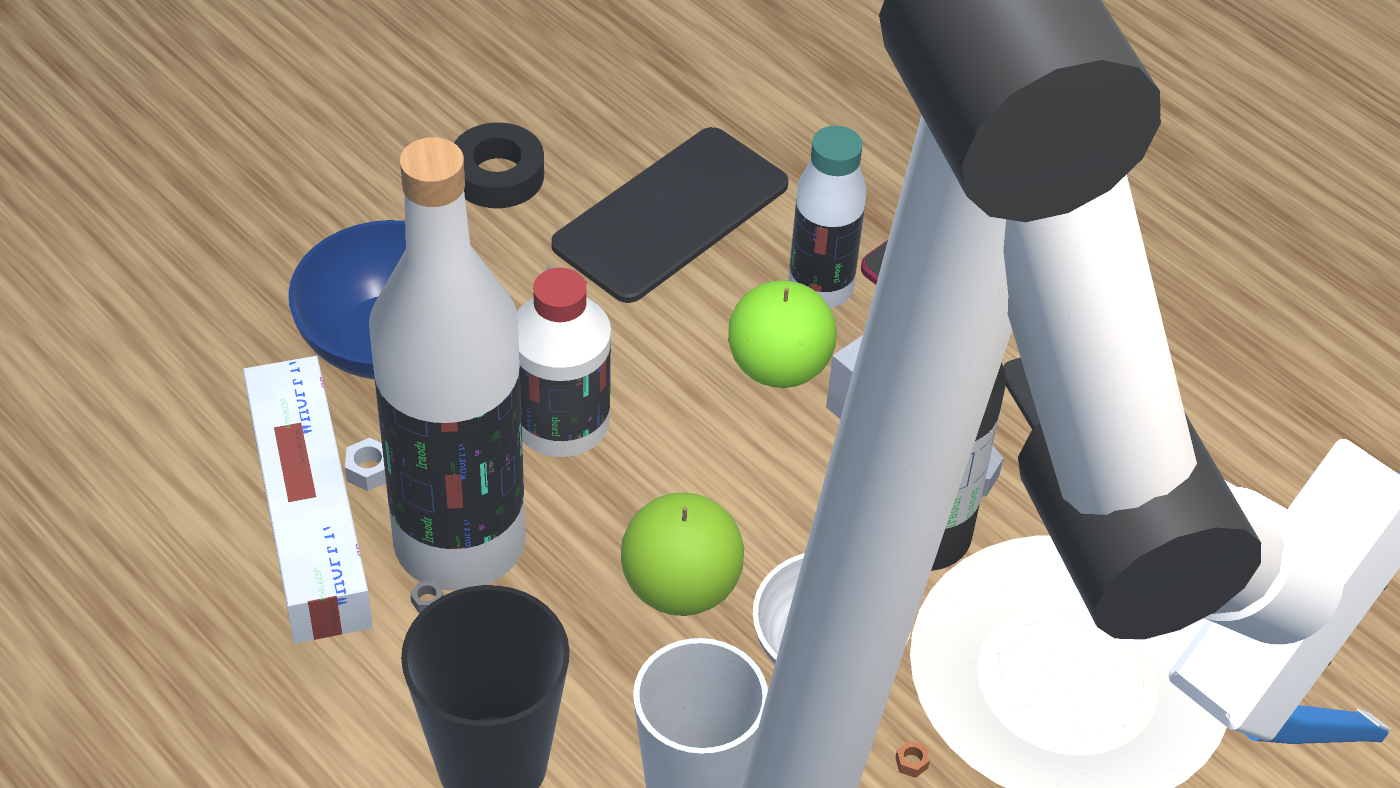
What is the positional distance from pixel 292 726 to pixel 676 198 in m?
0.448

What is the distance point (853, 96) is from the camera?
1556 mm

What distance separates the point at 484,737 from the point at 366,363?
0.299 meters

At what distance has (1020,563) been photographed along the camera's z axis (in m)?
1.292

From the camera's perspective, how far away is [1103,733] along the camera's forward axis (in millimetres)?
1231

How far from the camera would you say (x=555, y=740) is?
1219mm

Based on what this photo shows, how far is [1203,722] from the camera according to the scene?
122.7cm

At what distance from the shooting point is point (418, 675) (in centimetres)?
115.0

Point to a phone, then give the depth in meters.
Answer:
(669, 214), 1.465 meters

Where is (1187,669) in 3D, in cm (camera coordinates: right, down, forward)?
(17.3, 9.8, 80.3)

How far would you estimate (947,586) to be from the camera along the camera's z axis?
4.189 feet

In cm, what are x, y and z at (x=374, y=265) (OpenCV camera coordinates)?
(-20.3, -8.0, 141.4)

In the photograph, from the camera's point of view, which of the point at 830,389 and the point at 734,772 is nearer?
the point at 734,772

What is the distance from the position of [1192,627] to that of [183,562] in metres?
0.570

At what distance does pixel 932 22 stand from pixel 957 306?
86 millimetres

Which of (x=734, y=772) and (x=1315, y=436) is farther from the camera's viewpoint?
(x=1315, y=436)

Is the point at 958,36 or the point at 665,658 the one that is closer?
the point at 958,36

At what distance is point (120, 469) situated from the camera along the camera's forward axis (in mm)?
1326
